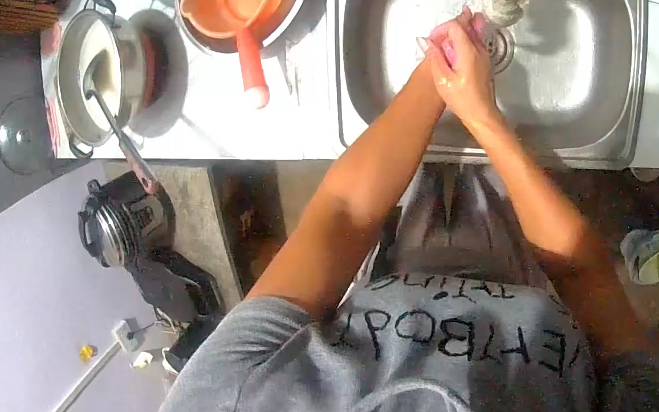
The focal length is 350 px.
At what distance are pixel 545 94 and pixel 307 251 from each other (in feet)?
1.826

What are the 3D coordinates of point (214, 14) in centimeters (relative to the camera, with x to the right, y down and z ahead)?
(-22.1, -32.7, 53.4)

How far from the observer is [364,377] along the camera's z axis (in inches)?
7.81

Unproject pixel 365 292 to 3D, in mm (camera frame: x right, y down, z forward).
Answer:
(26, 66, 264)

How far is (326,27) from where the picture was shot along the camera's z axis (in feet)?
1.656

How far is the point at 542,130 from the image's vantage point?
57.9 cm

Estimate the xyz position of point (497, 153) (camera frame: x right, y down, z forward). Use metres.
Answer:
(0.184, -0.056, 0.353)

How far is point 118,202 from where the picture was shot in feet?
3.141

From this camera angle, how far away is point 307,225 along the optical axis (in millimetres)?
327

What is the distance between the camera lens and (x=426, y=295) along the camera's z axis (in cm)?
25.4

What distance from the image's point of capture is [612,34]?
43.3 centimetres

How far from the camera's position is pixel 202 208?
43.52 inches

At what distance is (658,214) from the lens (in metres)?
0.443

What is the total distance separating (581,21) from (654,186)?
13.58 inches
